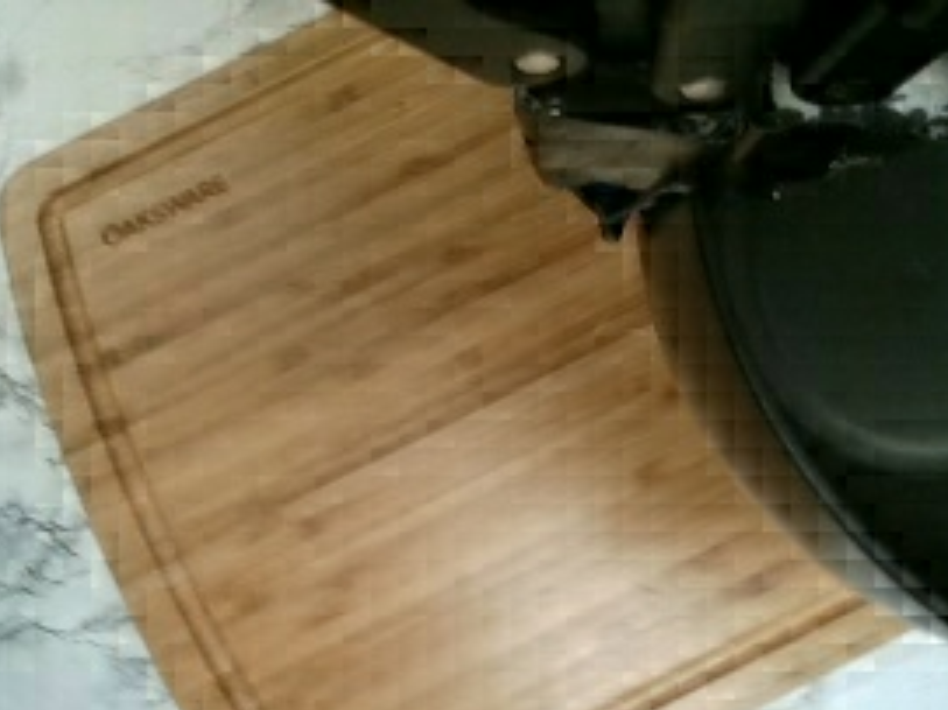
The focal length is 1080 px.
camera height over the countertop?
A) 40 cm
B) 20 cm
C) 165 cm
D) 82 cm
A
